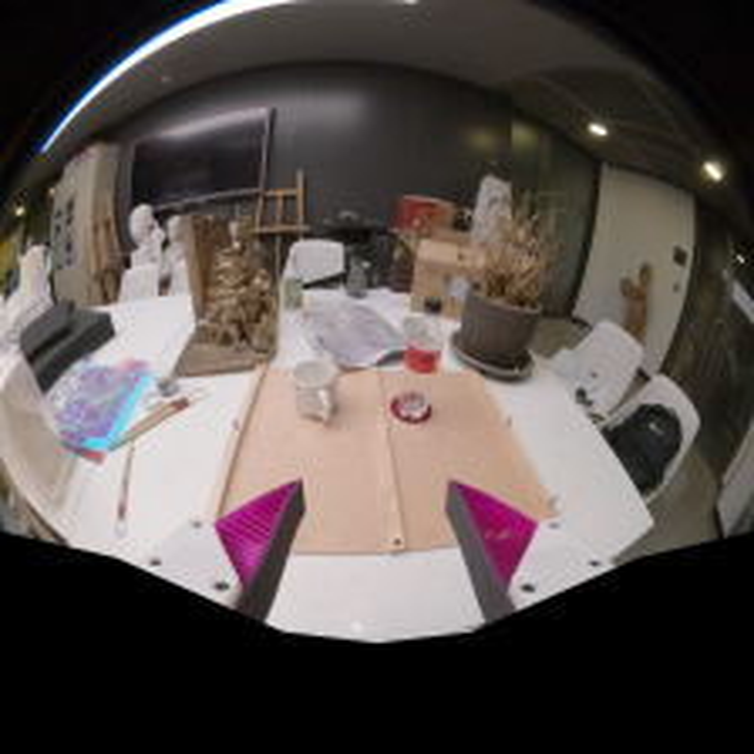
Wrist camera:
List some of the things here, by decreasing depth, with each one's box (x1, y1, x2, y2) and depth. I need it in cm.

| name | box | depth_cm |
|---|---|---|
| wooden easel | [252, 172, 310, 279] | 217.4 |
| white chair | [289, 239, 343, 286] | 179.3 |
| white chair | [168, 259, 188, 296] | 156.6 |
| white chair | [572, 320, 643, 414] | 119.9 |
| newspaper | [549, 347, 606, 417] | 117.8 |
| cardboard box | [411, 239, 481, 320] | 97.0 |
| plastic bottle | [279, 252, 303, 310] | 92.8 |
| newspaper | [300, 300, 407, 367] | 85.9 |
| potted dried plant | [461, 192, 559, 370] | 66.8 |
| white mug | [293, 360, 337, 421] | 59.1 |
| paintbrush | [111, 387, 209, 451] | 53.3 |
| plastic bottle | [397, 300, 444, 421] | 49.3 |

